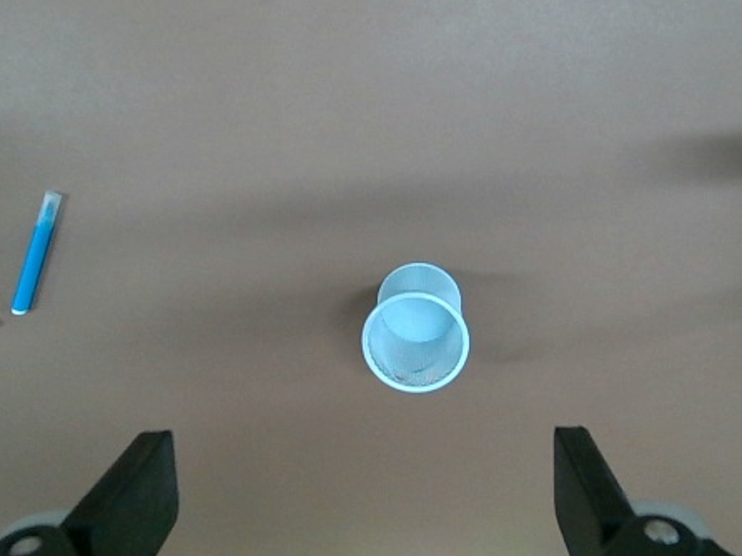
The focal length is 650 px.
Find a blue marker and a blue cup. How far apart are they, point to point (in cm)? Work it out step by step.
Blue marker: pixel (50, 203), depth ~ 63.5 cm
Blue cup: pixel (416, 340), depth ~ 62.9 cm
Gap in the image plane ~ 38.7 cm
Depth gap = 63.5 - 62.9 = 0.6 cm
Total distance = sqrt(gap in the image plane**2 + depth gap**2) = sqrt(38.7**2 + 0.6**2) = 38.7 cm
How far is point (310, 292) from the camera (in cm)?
64.0
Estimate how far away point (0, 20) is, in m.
0.608
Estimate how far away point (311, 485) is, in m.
0.678
